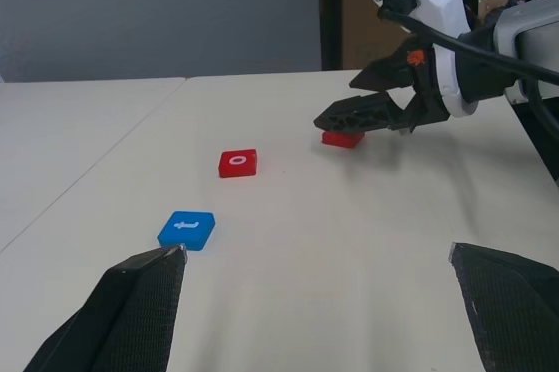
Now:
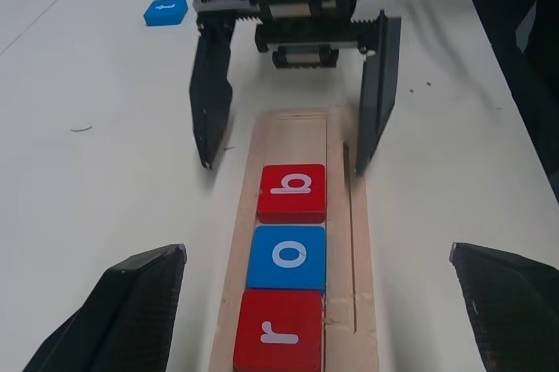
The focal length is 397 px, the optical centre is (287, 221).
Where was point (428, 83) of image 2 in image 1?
out of view
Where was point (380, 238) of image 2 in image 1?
out of view
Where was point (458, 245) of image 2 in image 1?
on the gripper
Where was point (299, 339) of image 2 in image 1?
out of view
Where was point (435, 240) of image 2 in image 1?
out of view
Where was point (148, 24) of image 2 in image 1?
hidden
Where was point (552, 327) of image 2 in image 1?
on the gripper
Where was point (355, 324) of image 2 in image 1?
out of view
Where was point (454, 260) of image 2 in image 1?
on the gripper
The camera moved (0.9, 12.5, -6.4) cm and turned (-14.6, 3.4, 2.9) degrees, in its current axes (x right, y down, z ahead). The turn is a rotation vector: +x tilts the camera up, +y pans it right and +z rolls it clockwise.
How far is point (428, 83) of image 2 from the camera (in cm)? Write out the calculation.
Same point in image 1: out of view, so can't triangulate
Depth ≈ 25.4 cm
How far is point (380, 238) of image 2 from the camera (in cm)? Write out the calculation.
Same point in image 1: out of view, so can't triangulate
Depth ≈ 18.2 cm
